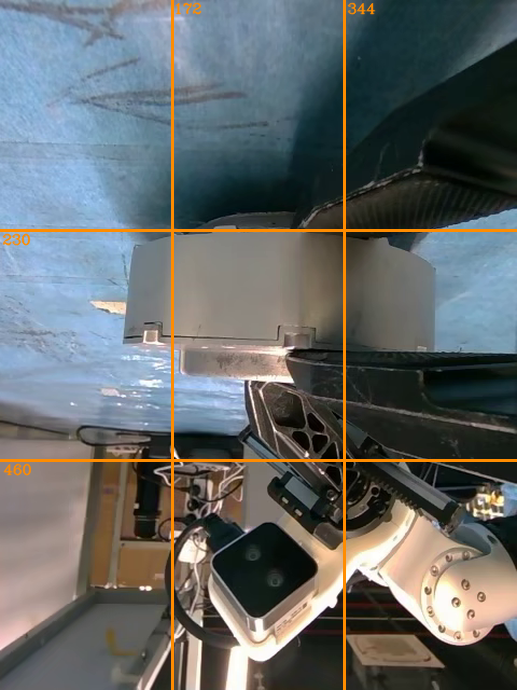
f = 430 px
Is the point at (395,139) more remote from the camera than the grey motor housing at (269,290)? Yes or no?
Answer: No
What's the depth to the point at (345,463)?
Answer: ~0.169m
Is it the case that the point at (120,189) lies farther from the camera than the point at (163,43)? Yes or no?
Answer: Yes
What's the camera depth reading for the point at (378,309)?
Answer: ~0.093m
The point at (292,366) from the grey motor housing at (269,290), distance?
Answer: ~0.016m
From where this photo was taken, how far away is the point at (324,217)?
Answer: ~0.078m
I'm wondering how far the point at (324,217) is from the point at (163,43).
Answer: ~0.043m
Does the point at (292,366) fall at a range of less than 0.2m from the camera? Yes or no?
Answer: Yes
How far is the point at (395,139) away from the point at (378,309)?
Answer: ~0.037m
